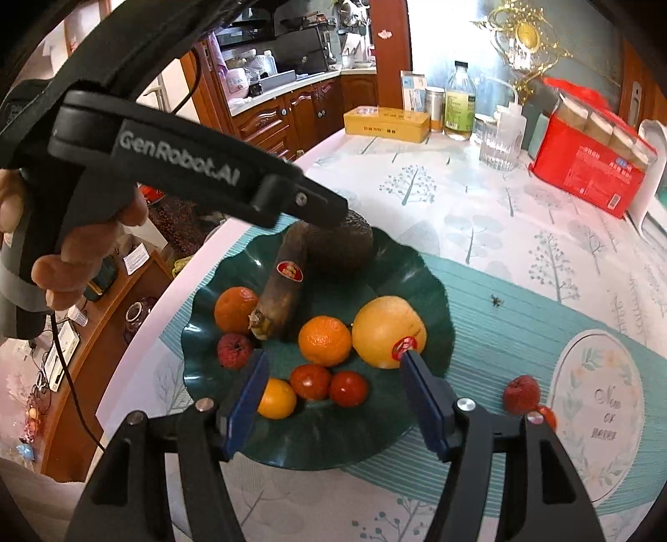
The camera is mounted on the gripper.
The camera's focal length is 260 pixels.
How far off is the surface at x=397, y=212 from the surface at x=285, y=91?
141.0cm.
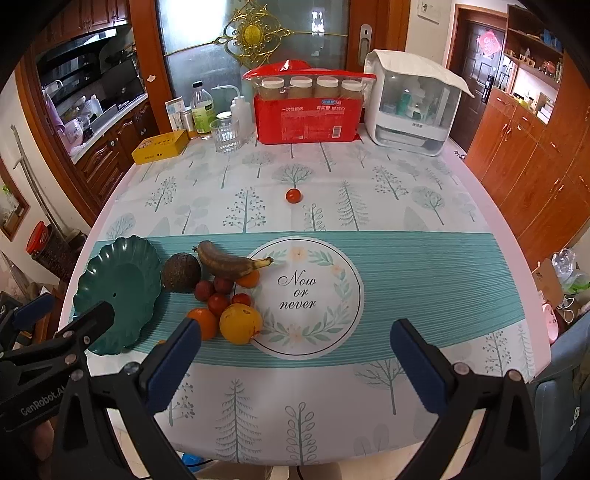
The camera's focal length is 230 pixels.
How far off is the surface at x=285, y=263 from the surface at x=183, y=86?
72.6cm.
